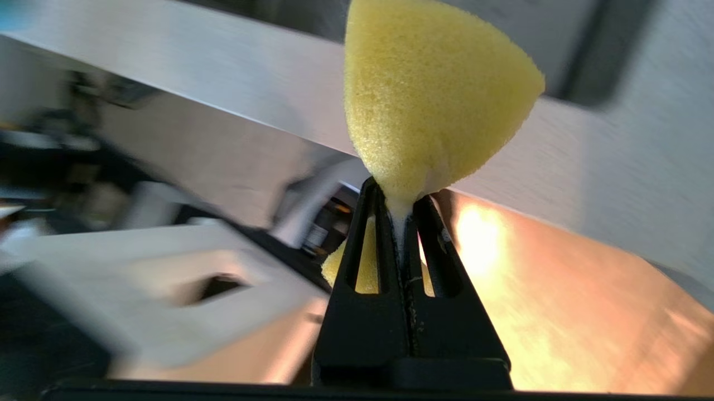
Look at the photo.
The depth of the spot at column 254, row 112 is 402 mm.
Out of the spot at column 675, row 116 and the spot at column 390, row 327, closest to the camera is the spot at column 390, row 327.
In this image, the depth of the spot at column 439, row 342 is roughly 72 mm.
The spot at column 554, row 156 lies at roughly 313 mm from the camera.
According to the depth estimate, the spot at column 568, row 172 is 312 mm from the camera.
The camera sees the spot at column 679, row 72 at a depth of 275 mm.
